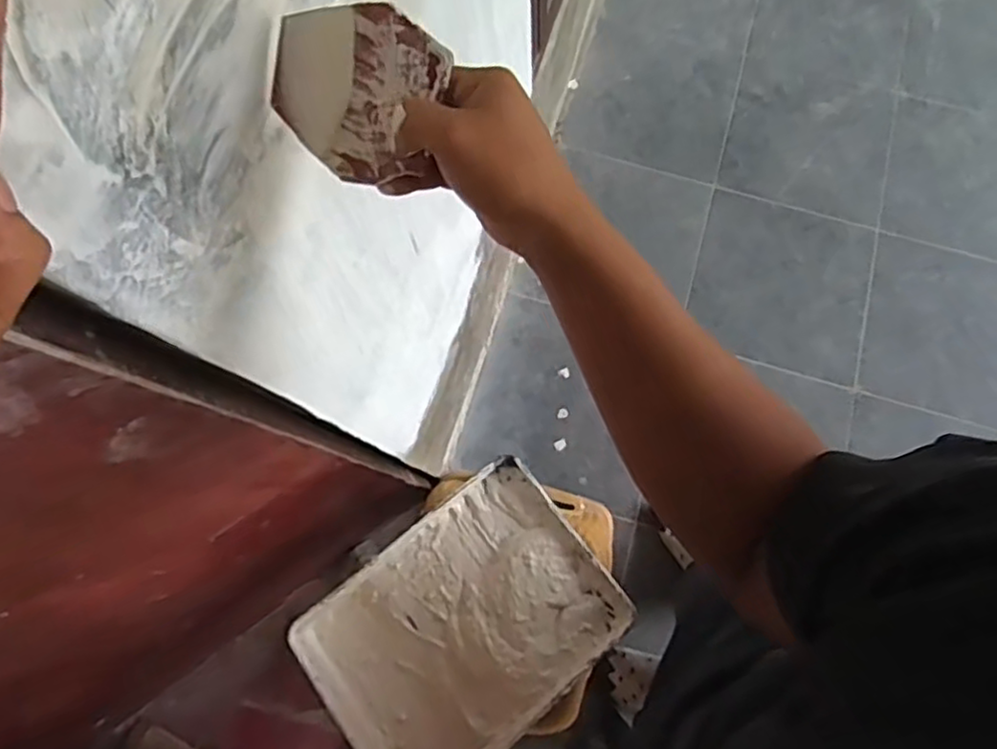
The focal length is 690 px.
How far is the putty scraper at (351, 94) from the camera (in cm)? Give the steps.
Opposite edges: (271, 84), (449, 84)
True size ≈ 10.1 cm
Apparent size = 449 - 271 = 178 px
Depth = focal length × true size / apparent size = 690 × 10.1 / 178 = 39.2 cm
